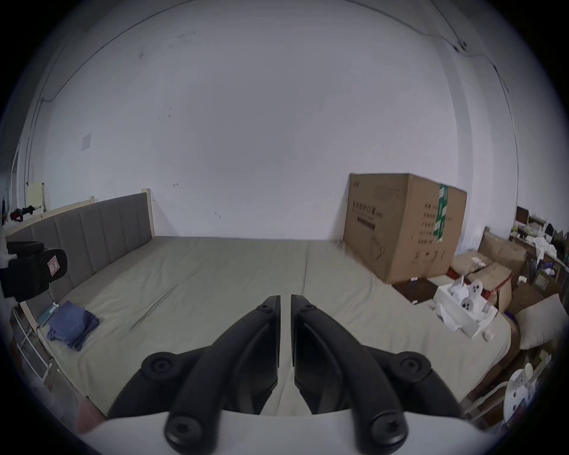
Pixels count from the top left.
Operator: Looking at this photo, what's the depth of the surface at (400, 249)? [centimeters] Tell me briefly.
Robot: The camera depth at the surface at (400, 249) is 62.8 cm.
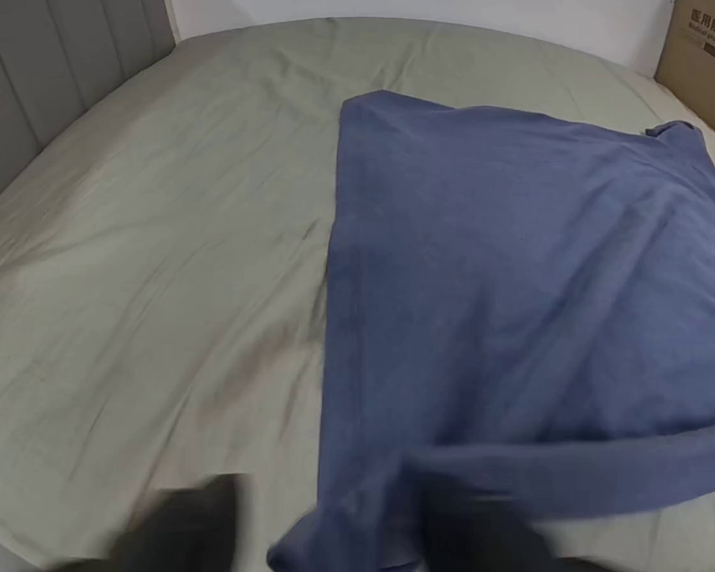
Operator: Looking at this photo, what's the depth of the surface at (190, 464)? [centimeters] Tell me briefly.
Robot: The camera depth at the surface at (190, 464) is 15.1 cm.
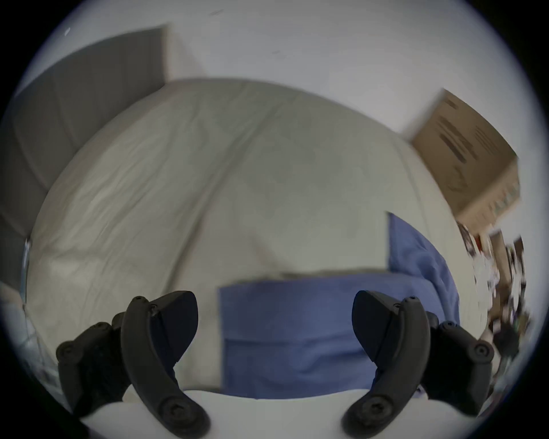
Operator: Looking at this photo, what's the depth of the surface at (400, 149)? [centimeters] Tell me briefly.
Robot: The camera depth at the surface at (400, 149) is 58.6 cm.
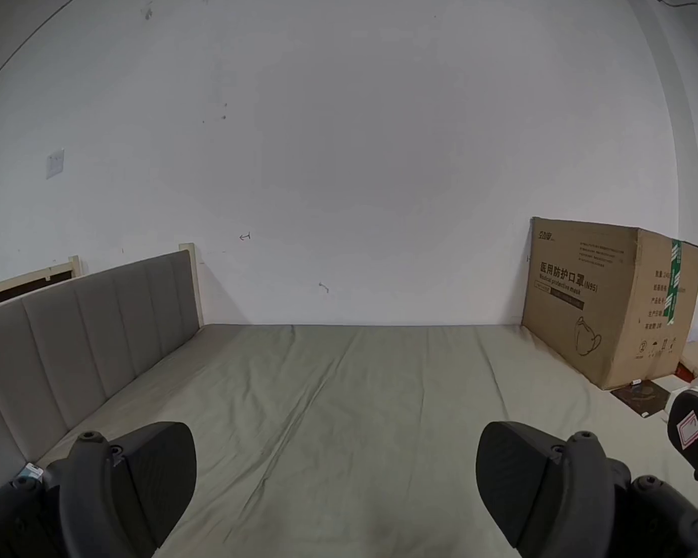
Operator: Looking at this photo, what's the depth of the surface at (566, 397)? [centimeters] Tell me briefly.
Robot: The camera depth at the surface at (566, 397) is 60.6 cm.
